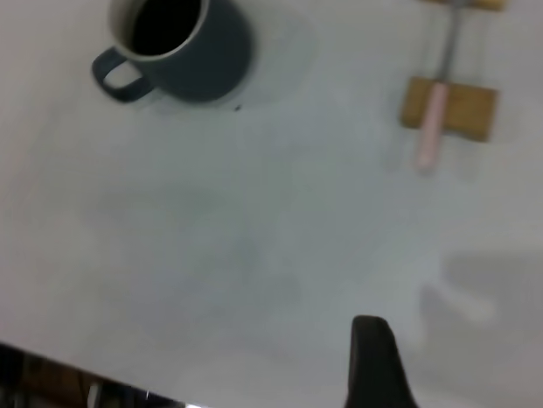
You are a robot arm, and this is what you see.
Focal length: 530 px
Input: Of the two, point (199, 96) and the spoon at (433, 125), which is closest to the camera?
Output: spoon at (433, 125)
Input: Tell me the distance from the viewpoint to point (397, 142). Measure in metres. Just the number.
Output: 0.409
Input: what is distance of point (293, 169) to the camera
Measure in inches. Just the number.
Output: 16.7
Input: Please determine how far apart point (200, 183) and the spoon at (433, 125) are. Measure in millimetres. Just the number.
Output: 188
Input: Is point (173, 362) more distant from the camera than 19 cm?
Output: Yes.
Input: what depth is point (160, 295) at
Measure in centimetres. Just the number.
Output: 43.5
